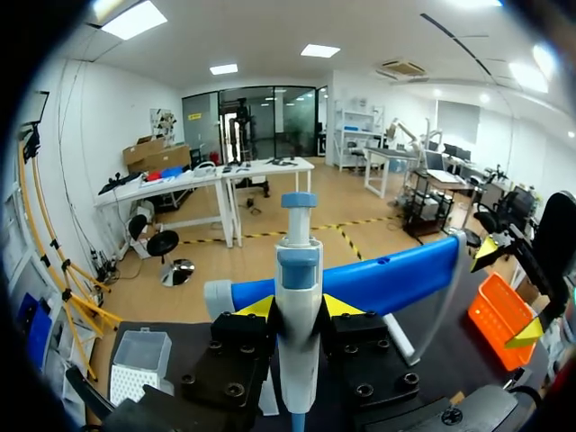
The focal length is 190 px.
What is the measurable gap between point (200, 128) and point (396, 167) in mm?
5561

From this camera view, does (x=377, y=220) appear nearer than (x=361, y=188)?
Yes

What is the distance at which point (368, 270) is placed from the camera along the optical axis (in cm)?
15.4

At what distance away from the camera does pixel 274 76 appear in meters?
4.207

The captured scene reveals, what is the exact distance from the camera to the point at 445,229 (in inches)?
81.00

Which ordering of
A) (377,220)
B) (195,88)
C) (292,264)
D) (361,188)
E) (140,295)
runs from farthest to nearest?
(195,88) > (361,188) > (377,220) > (140,295) > (292,264)

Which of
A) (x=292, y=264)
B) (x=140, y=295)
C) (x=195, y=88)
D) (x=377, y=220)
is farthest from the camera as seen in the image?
(x=195, y=88)

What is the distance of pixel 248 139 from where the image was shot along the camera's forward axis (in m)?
2.816

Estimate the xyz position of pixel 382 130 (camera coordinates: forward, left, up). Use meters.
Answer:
(4.125, -2.204, 2.447)

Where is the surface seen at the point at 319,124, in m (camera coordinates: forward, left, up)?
(5.243, -0.667, 3.070)

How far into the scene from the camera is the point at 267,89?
4400 mm

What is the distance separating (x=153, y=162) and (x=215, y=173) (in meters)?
1.640

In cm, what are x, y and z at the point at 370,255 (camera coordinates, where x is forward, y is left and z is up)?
(172.4, -70.0, -28.8)

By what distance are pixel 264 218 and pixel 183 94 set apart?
4867mm

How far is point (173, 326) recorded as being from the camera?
1.085 feet

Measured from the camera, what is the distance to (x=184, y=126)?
431.3cm

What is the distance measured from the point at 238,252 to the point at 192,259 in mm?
493

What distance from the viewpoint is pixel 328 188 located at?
10.645 feet

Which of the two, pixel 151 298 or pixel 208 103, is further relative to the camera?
pixel 208 103

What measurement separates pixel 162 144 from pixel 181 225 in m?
2.131

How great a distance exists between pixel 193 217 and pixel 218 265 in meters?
1.190

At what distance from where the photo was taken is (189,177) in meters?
1.495

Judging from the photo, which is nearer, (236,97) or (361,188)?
(361,188)
